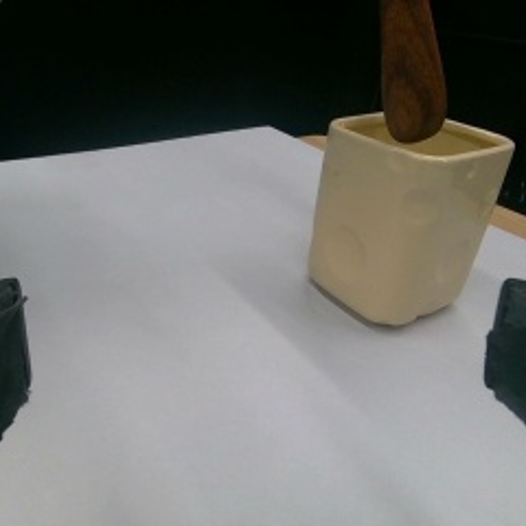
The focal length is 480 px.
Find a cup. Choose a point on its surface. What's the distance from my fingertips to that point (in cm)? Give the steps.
Where the fingertips would meet: pixel (253, 290), depth ≈ 11.2 cm
Cup: pixel (406, 193), depth ≈ 24.1 cm
Ahead = object depth - fingertip depth = 24.1 - 11.2 = 12.9 cm
Right of the fingertips ≈ 8.8 cm
Down from the fingertips ≈ -4.1 cm
Straight-line distance = √(ahead² + right² + down²) = √(12.9² + 8.8² + (-4.1)²) = 16.1 cm
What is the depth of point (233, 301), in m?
0.310
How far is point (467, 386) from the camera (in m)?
0.253
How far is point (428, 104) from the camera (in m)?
0.244
